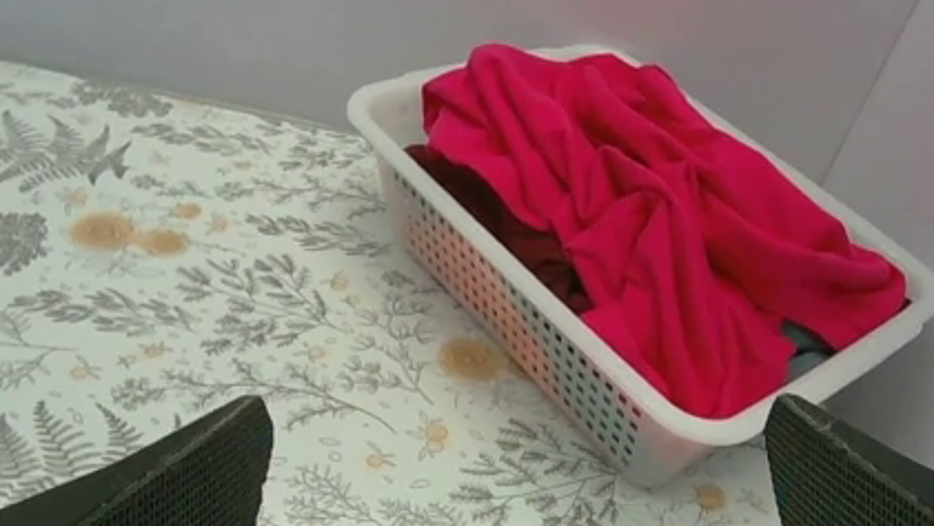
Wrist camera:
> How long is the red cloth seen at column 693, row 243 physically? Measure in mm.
Approximately 257 millimeters.
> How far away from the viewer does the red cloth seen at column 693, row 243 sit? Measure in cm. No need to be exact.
Approximately 48 centimeters.
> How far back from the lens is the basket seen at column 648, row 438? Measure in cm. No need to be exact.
Approximately 47 centimeters.
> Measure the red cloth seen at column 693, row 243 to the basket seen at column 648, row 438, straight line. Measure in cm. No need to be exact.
Approximately 11 centimeters.
